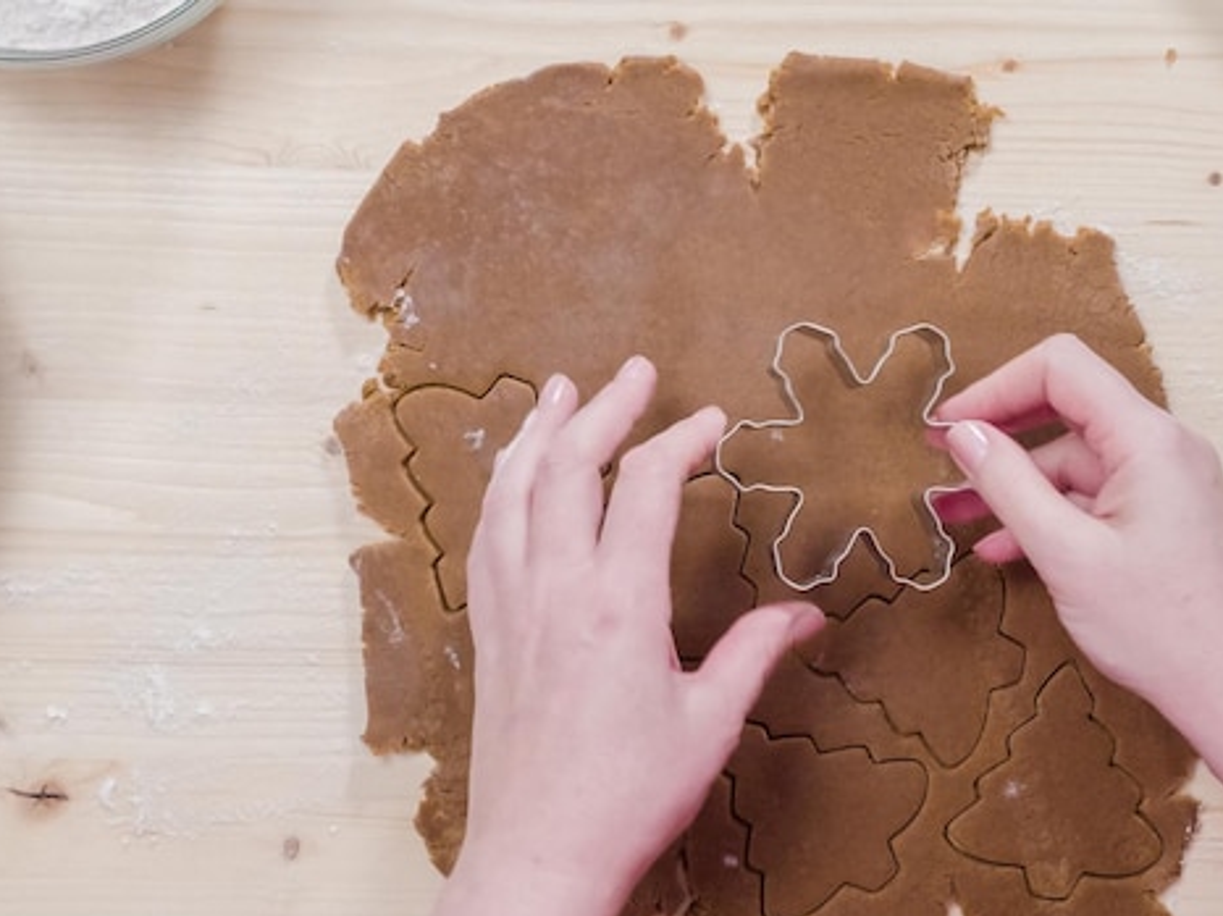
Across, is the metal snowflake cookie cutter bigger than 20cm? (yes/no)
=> no
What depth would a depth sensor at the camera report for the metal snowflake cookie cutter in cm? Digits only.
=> 69.6
